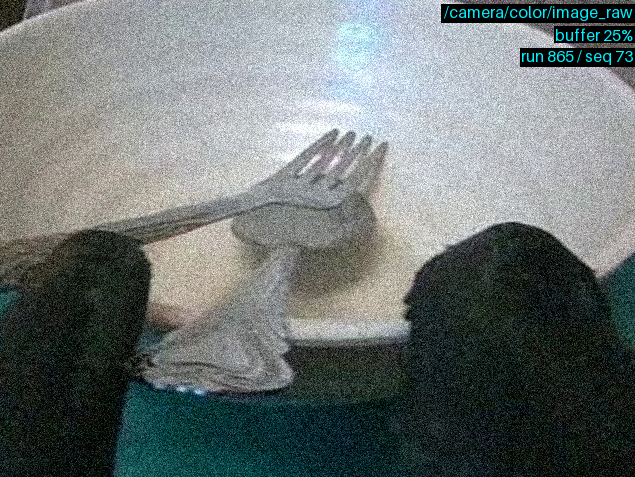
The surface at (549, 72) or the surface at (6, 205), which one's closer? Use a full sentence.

Depth-wise, of the surface at (6, 205) and the surface at (549, 72), the nearer is the surface at (6, 205).

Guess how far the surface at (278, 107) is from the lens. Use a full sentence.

The depth of the surface at (278, 107) is 24.4 cm.

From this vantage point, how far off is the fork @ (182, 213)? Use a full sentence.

From the lens, the fork @ (182, 213) is about 20.7 cm away.

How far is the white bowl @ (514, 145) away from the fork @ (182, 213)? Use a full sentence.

The actual distance between the white bowl @ (514, 145) and the fork @ (182, 213) is close to 9.1 cm.

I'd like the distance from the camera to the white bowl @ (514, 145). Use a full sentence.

The camera's distance to the white bowl @ (514, 145) comes out to 21.5 cm.

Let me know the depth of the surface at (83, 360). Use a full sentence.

As far as I can tell, the surface at (83, 360) is 7.3 cm from the camera.

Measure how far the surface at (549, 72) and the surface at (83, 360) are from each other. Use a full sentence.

The real-world distance between the surface at (549, 72) and the surface at (83, 360) is approximately 17.0 cm.

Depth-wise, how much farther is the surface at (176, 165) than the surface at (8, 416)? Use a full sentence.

Measured from the camera, the surface at (176, 165) sits behind the surface at (8, 416) by 17.0 cm.

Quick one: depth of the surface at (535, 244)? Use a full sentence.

The surface at (535, 244) lies at roughly 9.2 cm from the camera.

